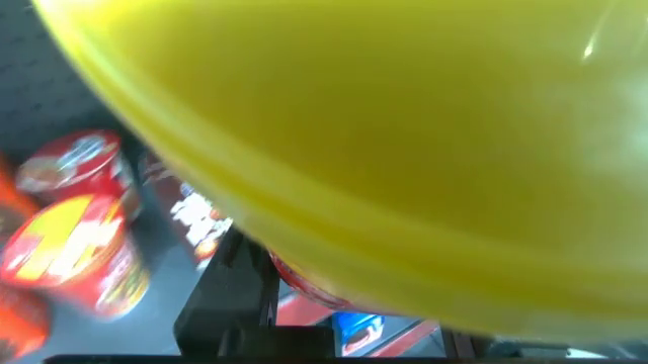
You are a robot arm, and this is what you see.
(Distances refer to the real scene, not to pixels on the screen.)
[INFO] measured distance the point at (20, 344) to the point at (51, 335): 0.022 meters.
[INFO] camera-to-point at (21, 338) distance: 0.311 meters.
[INFO] camera depth of the point at (20, 344): 0.312 meters.
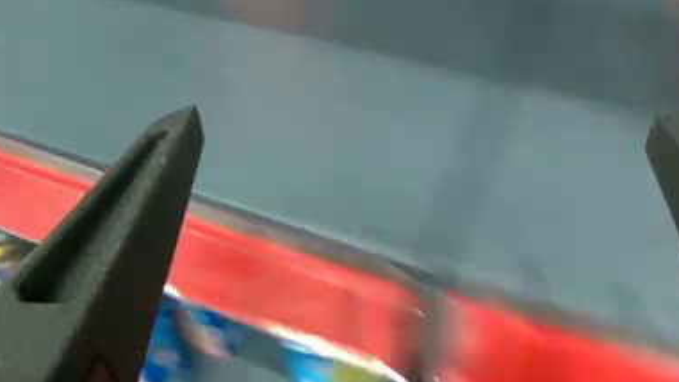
[INFO] measured distance the point at (597, 243) to the point at (45, 209): 0.236 meters.
[INFO] camera-to-point at (569, 332) distance: 0.198 meters.
[INFO] camera depth of the point at (45, 209): 0.271 meters.
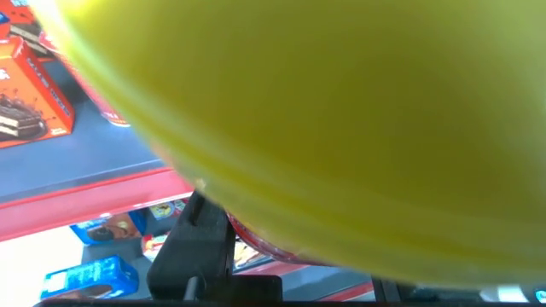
[INFO] measured distance the point at (107, 280) to the point at (170, 186): 0.352 meters.
[INFO] camera-to-point at (21, 188) distance: 0.275 meters.
[INFO] camera depth of the point at (43, 201): 0.280 meters.
